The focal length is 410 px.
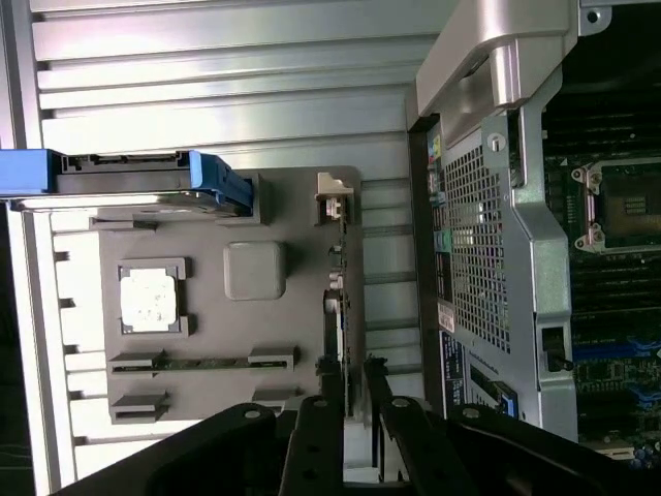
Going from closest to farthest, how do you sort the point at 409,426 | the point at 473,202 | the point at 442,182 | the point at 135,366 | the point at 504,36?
the point at 409,426 < the point at 504,36 < the point at 473,202 < the point at 442,182 < the point at 135,366

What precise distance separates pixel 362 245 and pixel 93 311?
9.27 inches

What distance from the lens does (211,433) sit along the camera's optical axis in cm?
9.1

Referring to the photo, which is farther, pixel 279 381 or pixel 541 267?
pixel 279 381

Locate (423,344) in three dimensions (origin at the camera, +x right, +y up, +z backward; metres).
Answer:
(0.077, -0.075, -0.331)

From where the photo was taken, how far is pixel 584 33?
0.577 feet

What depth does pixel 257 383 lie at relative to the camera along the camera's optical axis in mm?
340

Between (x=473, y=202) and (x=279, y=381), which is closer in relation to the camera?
(x=473, y=202)

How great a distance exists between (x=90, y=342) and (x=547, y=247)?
0.35 metres

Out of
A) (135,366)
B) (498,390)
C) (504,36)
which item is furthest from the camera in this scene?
(135,366)

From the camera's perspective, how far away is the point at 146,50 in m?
0.34

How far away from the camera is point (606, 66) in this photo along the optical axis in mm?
280

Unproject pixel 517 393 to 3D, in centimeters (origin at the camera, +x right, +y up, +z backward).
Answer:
(9.3, -6.9, -19.9)

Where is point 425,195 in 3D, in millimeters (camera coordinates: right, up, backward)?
(76, 46, -325)

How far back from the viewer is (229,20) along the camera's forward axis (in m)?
0.34

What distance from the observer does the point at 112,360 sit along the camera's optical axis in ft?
1.05

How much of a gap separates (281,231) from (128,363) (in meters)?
0.16

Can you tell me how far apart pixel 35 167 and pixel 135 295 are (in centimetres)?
16.4

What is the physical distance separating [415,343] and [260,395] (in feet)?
0.45

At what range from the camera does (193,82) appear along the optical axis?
337mm

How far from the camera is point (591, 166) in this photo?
32.3 cm

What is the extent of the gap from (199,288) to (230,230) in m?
0.06

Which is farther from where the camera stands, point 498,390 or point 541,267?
point 498,390
